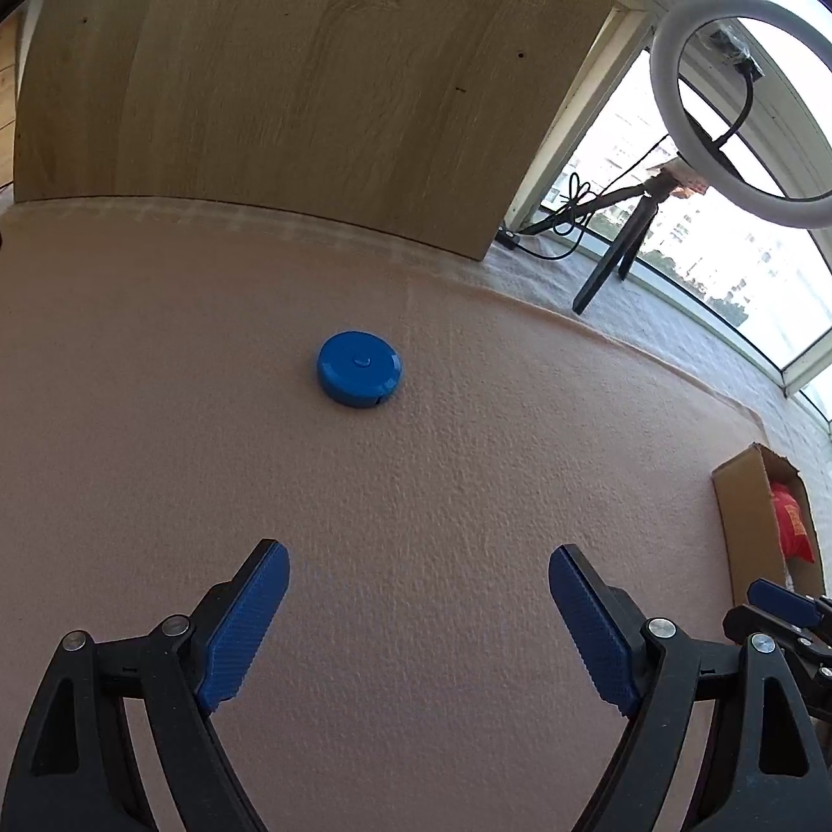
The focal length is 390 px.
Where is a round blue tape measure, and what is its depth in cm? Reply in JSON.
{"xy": [358, 368], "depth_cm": 22.2}
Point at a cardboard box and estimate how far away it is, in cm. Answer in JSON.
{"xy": [742, 480], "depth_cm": 28.8}
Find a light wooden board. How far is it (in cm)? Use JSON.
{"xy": [397, 116], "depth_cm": 24.2}
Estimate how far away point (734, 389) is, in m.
0.499
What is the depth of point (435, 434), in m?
0.233
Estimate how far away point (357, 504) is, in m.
0.196
